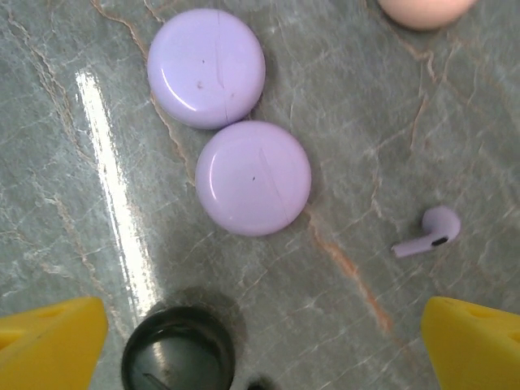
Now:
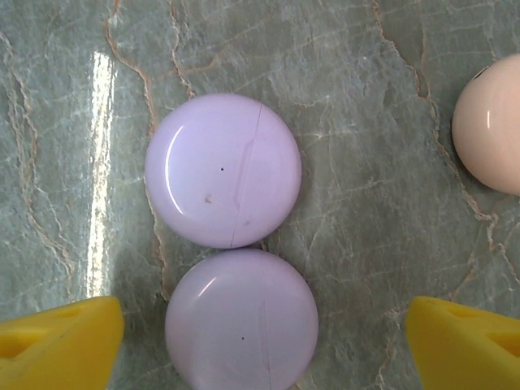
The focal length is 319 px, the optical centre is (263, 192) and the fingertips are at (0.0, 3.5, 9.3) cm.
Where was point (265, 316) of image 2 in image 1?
[265, 158]
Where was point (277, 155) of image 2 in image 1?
[240, 42]
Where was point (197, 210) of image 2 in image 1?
[193, 95]
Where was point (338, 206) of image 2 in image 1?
[303, 80]
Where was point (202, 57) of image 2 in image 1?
out of view
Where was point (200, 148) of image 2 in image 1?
[182, 51]
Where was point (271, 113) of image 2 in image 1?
[228, 14]
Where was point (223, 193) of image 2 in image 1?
[209, 78]
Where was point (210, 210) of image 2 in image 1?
[203, 93]
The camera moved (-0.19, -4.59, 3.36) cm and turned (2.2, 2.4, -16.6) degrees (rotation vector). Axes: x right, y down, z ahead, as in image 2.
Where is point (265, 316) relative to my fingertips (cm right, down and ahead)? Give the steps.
In image 1: (265, 158)
Lens distortion: small
Corrected for the turn = (265, 158) rotated by (-2.2, -2.4, 16.6) degrees = (260, 170)
Disparity in y = 170 − 316 = -146 px
Pixels from centre = 170 − 192 = -22 px
Depth = (focal length × move down − pixels from centre × move ahead) / disparity = (319 × (-4.59) − (-22) × 3.36) / (-146) = (-1464.21 − (-73.92)) / (-146) = -1390.29 / (-146) = 9.5 cm
Right of the camera = (x − centre x) × depth / focal length = (265 − 263) × 9.5 / 319 = 0.1 cm
Down from the camera = (y − centre y) × depth / focal length = (316 − 192) × 9.5 / 319 = 3.7 cm
From the fingertips = (right, down, depth) − fingertips = (0.1, 3.7, 9.5) − (0.0, 3.5, 9.3) = (0.1, 0.2, 0.2) cm
If I closed now, would that point be between the fingertips? yes
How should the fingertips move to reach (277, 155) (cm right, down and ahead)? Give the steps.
In image 1: (240, 42)
Lens distortion: small
Corrected for the turn = (240, 42) rotated by (-2.2, -2.4, 16.6) degrees = (269, 54)
Disparity in y = 54 − 155 = -101 px
Pixels from centre = 54 − 192 = -138 px
Depth = (focal length × move down − pixels from centre × move ahead) / disparity = (319 × (-4.59) − (-138) × 3.36) / (-101) = (-1464.21 − (-463.68)) / (-101) = -1000.53 / (-101) = 9.9 cm
Right of the camera = (x − centre x) × depth / focal length = (277 − 263) × 9.9 / 319 = 0.4 cm
Down from the camera = (y − centre y) × depth / focal length = (155 − 192) × 9.9 / 319 = -1.1 cm
From the fingertips = (right, down, depth) − fingertips = (0.4, -1.1, 9.9) − (0.0, 3.5, 9.3) = (0.4, -4.6, 0.6) cm
If I closed now, would that point be between the fingertips? no
